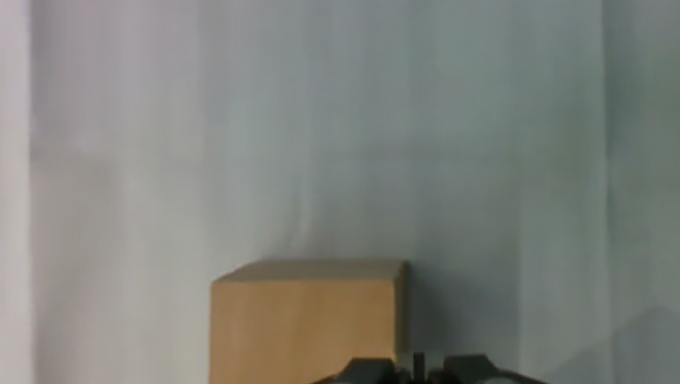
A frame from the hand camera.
### Work out how far the spot at pixel [144, 146] is from the camera's viewpoint. (in inches) A rough figure will do. Return JSON.
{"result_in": 13}

### In this photo, does the spot at pixel [116, 310] lie less than 9.8 inches from the point the shot was taken from? Return JSON.
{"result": false}

### What's the camera depth reading for the spot at pixel [572, 194] in inches? A rough figure will do. Return JSON.
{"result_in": 12}

### Depth reading at the spot at pixel [459, 233] in inches? A rough figure will do. Return JSON.
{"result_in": 12}

